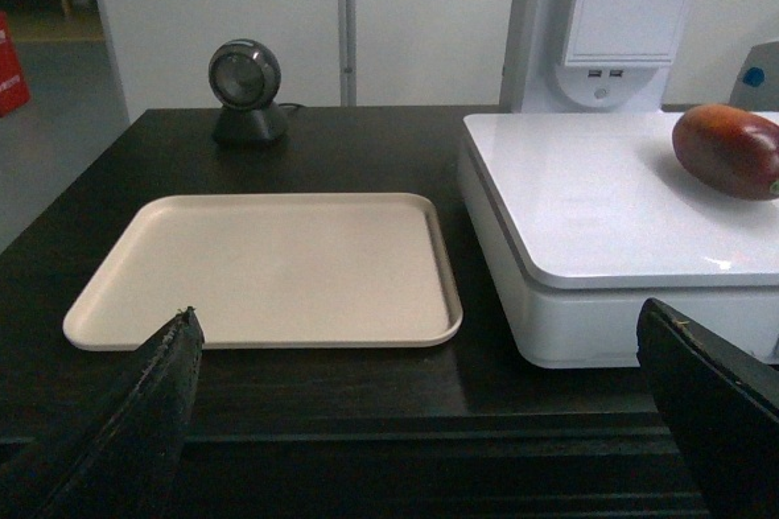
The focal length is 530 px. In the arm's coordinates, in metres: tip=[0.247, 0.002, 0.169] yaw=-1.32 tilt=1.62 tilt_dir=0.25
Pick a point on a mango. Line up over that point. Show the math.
Mango: pixel (726, 148)
Where the gripper would land: below the picture
Error right in the picture ≈ 0.248 m
Error up in the picture ≈ 0.277 m
Picture right, in the arm's axes = (cos(yaw), sin(yaw)) = (cos(-1.32), sin(-1.32)) = (0.248, -0.969)
Picture up, in the arm's axes = (-sin(yaw), cos(yaw)) = (0.969, 0.248)
Move = error right × picture right + error up × picture up = 0.248 × (0.248, -0.969) + 0.277 × (0.969, 0.248) = (0.330, -0.172) m
Target = tip + move = (0.247, 0.002) + (0.330, -0.172) = (0.577, -0.170) m
Distance to move = √(0.330² + (-0.172)²) = 0.372 m
Lined up to begin with (within 0.02 m)? 0.372 ≥ 0.02, so no
